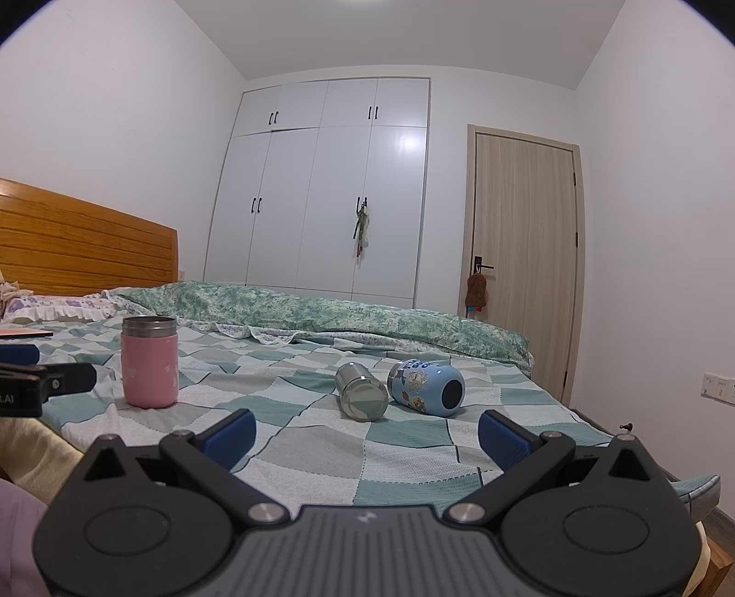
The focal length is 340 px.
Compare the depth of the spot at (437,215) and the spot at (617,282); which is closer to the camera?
the spot at (617,282)
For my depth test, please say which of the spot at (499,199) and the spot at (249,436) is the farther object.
the spot at (499,199)
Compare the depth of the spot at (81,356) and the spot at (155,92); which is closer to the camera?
the spot at (81,356)
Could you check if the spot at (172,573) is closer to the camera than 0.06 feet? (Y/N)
N
